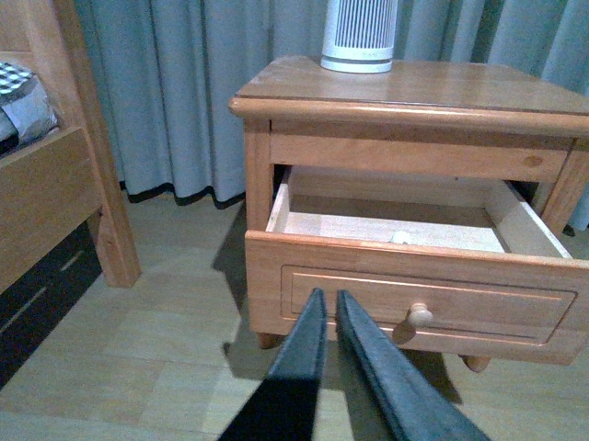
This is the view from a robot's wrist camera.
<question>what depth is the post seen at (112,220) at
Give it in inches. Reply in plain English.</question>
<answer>From where the picture was taken, the post seen at (112,220) is about 29.4 inches away.</answer>
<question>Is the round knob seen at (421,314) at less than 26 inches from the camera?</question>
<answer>yes</answer>
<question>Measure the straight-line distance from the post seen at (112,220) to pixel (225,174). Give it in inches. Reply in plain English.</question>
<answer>A straight line from the post seen at (112,220) to pixel (225,174) would be 17.9 inches long.</answer>
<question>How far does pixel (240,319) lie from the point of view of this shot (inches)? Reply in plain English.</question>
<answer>Along the camera's viewing axis, pixel (240,319) is 30.3 inches out.</answer>
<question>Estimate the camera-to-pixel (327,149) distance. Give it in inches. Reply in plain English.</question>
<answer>The camera sees pixel (327,149) at a depth of 19.2 inches.</answer>
